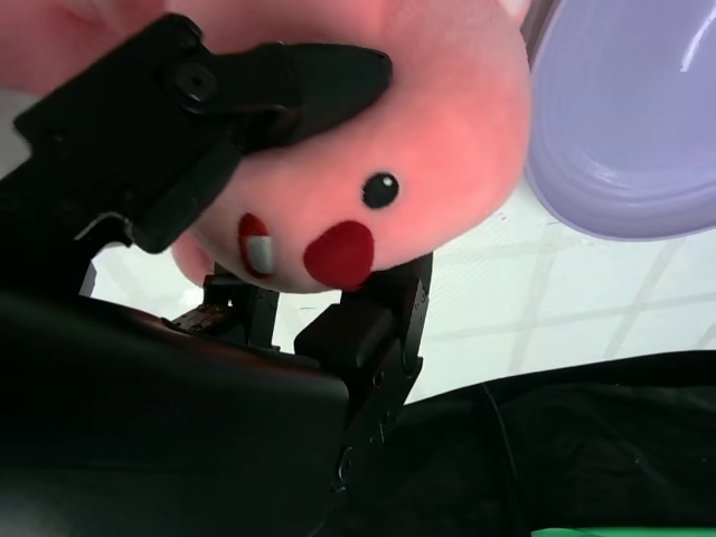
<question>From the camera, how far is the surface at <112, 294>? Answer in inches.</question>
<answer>11.4 inches.</answer>
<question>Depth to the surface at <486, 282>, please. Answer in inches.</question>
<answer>Around 12.5 inches.</answer>
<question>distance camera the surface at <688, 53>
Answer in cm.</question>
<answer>Around 19.0 centimeters.</answer>
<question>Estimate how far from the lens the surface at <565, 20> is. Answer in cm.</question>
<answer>Approximately 17.5 centimeters.</answer>
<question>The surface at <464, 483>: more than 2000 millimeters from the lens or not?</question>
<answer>no</answer>
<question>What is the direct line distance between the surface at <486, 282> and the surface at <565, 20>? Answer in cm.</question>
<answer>~17.9 centimeters</answer>
